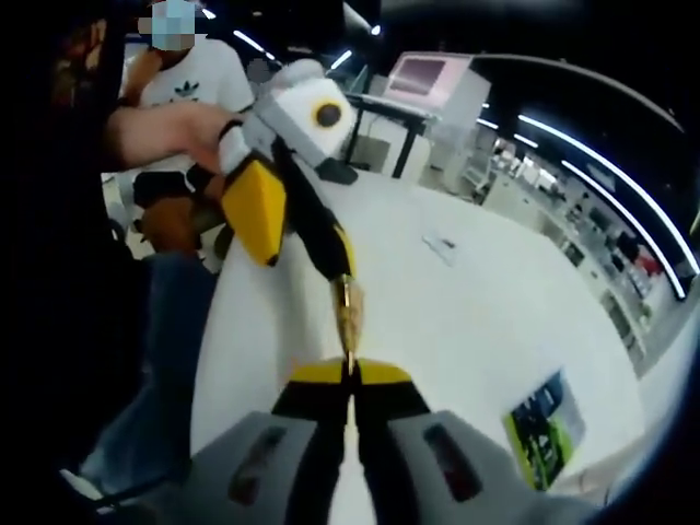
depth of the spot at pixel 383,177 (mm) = 490
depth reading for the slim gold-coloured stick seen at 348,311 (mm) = 122
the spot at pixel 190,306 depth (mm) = 272
